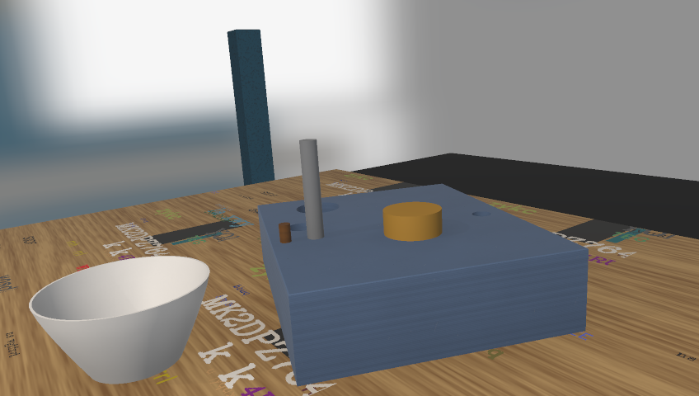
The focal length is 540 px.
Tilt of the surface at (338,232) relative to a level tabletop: 0°
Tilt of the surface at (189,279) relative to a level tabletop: 68°
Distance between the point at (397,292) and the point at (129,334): 118 millimetres
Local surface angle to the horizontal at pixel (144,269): 70°
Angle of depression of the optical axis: 13°
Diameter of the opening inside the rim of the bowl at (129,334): 79 millimetres
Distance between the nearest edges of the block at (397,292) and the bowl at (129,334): 33 millimetres
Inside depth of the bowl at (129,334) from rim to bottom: 37 millimetres
